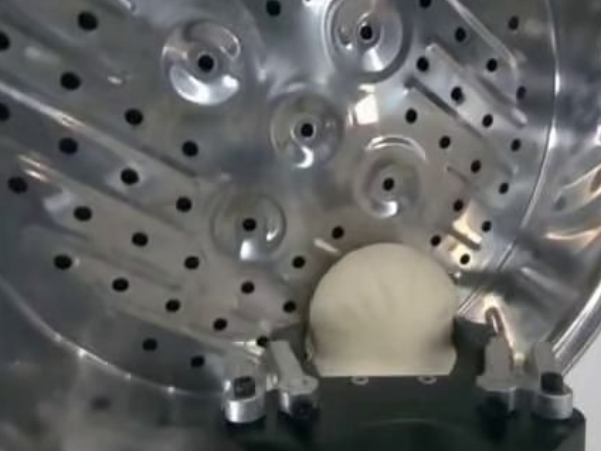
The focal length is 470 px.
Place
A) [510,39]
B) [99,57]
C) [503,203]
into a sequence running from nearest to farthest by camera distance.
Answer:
[99,57]
[510,39]
[503,203]

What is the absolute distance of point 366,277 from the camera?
23.2 centimetres

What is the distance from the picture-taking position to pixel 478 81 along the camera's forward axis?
219 mm

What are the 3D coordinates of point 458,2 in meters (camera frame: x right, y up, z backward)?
(0.073, 0.103, -0.207)

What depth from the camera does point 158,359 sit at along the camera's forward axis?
0.25 meters

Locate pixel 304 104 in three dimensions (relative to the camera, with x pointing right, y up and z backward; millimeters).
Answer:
(2, 53, -208)

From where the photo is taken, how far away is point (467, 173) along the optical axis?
22.9 centimetres

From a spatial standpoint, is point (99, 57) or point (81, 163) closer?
point (99, 57)

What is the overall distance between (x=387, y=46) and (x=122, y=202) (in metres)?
0.15

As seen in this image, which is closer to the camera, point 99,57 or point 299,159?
point 99,57

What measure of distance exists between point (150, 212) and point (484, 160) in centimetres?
16.9

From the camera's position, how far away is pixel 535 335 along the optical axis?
9.51 inches

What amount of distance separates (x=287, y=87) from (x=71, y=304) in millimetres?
146

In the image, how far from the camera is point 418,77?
213 mm

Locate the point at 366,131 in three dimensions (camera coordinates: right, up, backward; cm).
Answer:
(3.1, 4.4, -21.5)

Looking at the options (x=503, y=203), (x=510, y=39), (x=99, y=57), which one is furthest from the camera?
(x=503, y=203)

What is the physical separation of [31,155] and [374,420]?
18.9cm

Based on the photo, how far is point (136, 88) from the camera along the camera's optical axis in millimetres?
205

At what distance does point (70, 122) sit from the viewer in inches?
8.63

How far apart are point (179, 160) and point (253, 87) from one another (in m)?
0.06

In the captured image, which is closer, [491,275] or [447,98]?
[447,98]

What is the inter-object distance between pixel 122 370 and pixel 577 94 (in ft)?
0.86

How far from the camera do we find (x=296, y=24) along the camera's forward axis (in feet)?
0.65
